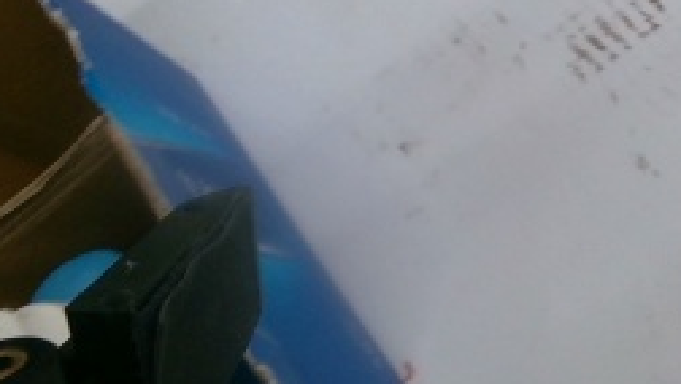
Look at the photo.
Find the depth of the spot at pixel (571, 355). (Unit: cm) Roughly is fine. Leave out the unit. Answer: 33
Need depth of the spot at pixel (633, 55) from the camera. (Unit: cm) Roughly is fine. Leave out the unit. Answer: 34
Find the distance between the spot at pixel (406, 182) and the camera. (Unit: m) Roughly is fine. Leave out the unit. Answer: 0.36
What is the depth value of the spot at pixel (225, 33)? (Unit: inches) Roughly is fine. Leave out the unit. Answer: 16
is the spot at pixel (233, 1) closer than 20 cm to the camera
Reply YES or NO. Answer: NO
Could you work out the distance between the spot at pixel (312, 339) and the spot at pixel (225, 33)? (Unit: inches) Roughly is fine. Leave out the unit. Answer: 9
